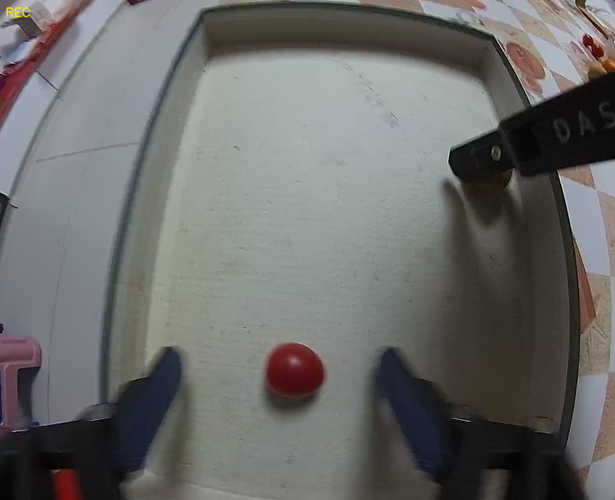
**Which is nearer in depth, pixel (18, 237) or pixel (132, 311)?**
Going with pixel (132, 311).

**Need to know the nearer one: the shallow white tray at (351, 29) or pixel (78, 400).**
The shallow white tray at (351, 29), it seems.

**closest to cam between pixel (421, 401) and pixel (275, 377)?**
Looks like pixel (421, 401).

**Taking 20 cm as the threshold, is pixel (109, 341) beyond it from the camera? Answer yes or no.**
No.

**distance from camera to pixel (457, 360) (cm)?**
The camera is 12.8 cm from pixel (457, 360).

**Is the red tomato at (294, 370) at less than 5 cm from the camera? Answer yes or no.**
No.

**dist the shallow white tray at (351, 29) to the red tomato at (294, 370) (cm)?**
It's about 21.8 cm.

